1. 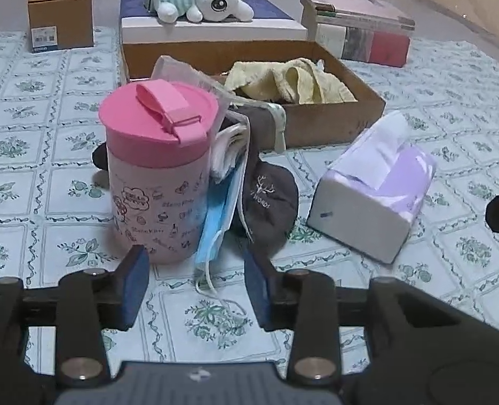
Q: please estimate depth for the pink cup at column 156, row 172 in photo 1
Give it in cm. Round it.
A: 28 centimetres
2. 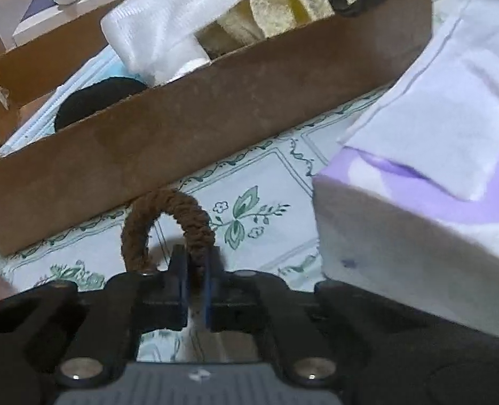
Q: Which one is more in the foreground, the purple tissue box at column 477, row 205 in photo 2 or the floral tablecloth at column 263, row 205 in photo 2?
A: The purple tissue box
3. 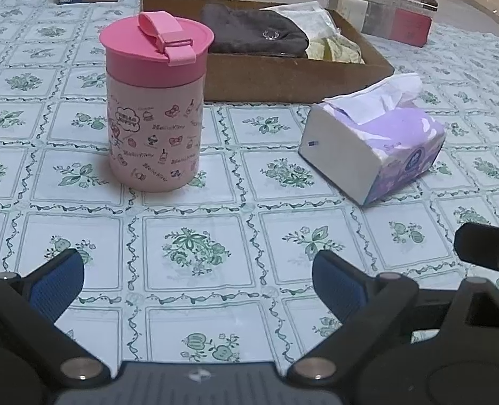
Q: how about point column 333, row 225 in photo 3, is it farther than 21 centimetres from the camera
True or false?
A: True
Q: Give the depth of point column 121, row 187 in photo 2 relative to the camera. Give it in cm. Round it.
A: 22 centimetres
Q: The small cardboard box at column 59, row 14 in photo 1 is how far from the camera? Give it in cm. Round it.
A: 59 centimetres
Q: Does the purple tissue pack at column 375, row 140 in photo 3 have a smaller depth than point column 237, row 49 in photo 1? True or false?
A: True
